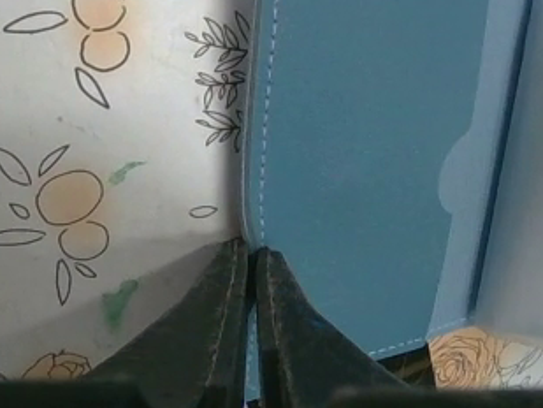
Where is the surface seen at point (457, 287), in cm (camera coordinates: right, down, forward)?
(4.9, 2.2, 18.5)

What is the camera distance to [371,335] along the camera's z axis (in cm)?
17.6

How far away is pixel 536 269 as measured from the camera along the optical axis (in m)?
0.18

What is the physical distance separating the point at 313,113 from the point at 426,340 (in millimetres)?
80

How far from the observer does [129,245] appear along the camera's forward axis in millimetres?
142

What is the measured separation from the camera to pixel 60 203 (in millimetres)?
131

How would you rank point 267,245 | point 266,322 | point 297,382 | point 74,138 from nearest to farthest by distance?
point 297,382 → point 266,322 → point 74,138 → point 267,245

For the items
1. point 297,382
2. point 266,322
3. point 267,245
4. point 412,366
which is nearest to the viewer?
point 297,382

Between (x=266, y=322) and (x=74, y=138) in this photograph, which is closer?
(x=266, y=322)

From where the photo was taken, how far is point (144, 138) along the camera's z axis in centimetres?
13.4

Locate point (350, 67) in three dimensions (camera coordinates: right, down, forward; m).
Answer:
(0.016, -0.028, 0.140)

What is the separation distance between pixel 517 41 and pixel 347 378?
11.1cm

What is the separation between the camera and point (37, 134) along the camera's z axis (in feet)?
0.41

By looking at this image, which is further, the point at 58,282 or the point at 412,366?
the point at 412,366

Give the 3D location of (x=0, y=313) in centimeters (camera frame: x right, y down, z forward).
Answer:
(-5.3, 2.2, 13.5)

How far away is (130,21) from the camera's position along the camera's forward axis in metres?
0.12

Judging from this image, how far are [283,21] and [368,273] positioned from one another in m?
0.07

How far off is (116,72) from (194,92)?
1.6cm

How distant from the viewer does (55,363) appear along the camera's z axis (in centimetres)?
14.5

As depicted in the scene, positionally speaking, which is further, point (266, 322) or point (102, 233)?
point (102, 233)

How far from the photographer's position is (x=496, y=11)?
6.05 inches

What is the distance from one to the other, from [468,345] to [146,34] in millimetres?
135
